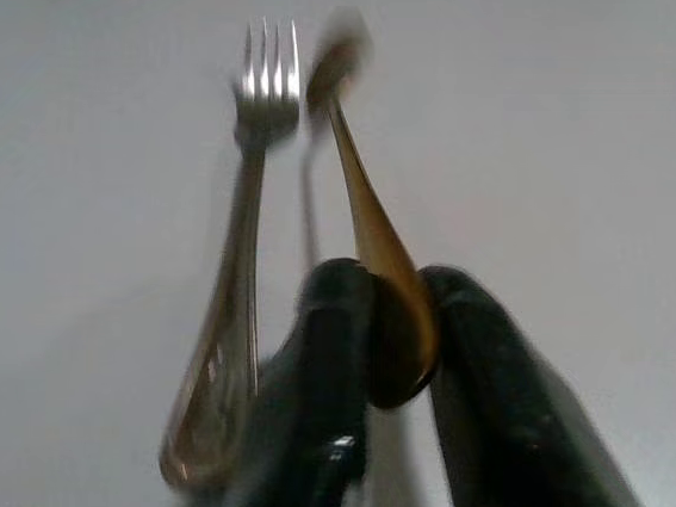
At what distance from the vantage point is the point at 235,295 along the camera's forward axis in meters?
0.133

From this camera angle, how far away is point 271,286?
13.7 cm

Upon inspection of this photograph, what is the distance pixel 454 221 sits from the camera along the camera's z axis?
0.515 feet

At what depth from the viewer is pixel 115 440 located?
0.361ft

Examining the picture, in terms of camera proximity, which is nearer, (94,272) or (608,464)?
(608,464)

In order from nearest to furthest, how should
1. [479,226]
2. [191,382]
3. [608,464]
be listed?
1. [608,464]
2. [191,382]
3. [479,226]

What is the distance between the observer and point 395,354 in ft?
0.272

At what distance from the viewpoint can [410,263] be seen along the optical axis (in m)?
0.093

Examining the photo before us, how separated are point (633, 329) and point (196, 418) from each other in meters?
0.118

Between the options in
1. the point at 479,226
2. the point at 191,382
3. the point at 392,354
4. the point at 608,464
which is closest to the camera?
the point at 608,464

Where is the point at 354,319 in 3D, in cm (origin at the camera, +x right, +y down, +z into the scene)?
(0.3, 1.0, 7.4)

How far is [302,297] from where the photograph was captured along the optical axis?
0.084m

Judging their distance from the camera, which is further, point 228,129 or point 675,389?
point 228,129

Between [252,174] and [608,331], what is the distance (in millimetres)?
121

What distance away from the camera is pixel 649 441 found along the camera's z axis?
0.374 ft

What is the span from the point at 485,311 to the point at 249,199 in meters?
0.104

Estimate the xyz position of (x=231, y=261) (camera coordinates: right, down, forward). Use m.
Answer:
(-0.031, 0.002, 0.142)

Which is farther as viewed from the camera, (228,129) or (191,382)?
(228,129)

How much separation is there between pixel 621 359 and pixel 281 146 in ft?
0.417

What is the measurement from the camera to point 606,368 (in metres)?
0.126

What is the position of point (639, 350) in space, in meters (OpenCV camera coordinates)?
(0.082, 0.026, 0.129)

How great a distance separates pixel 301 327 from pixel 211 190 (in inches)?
3.97

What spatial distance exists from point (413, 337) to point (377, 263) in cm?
1.7
